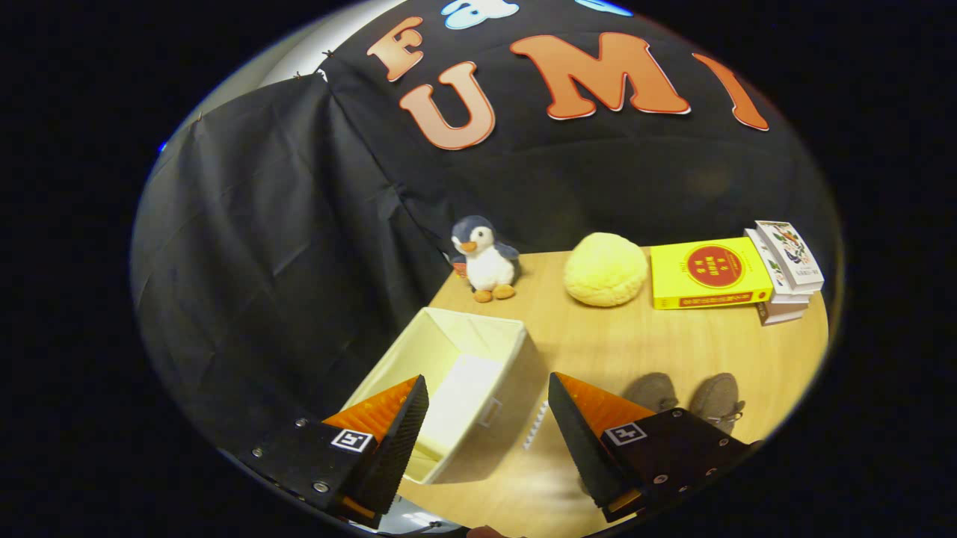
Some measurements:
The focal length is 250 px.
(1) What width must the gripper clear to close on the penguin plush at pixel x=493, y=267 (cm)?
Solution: 11.7
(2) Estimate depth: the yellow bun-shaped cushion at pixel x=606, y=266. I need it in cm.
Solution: 39.2
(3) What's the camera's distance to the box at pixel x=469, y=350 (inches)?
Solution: 16.8
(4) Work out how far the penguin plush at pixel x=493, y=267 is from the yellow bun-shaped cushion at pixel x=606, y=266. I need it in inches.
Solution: 9.9
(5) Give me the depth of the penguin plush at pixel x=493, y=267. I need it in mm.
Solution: 552
